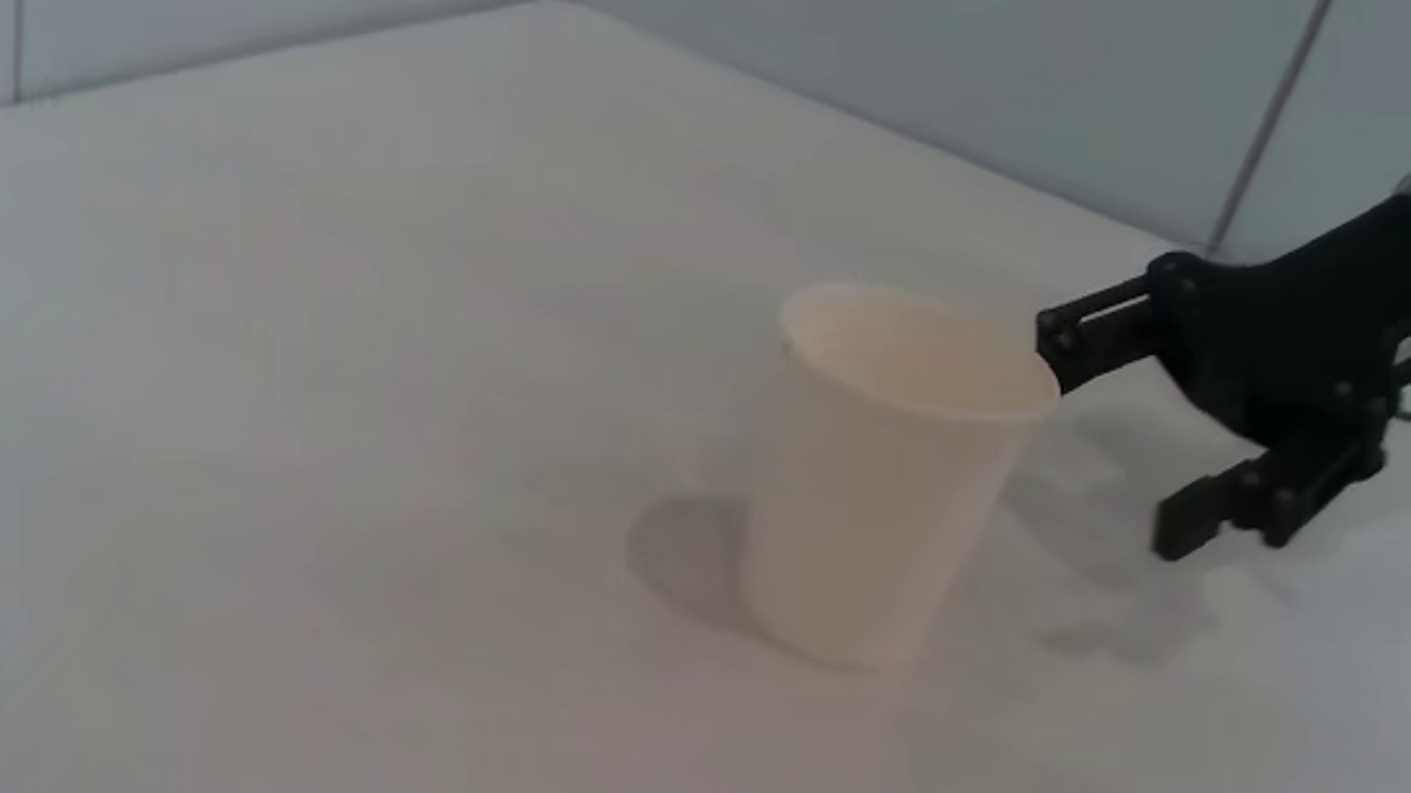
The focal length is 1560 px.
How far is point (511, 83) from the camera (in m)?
0.73
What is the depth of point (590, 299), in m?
0.56
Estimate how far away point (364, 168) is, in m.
0.60
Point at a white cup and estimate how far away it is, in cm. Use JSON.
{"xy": [910, 405], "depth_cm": 36.1}
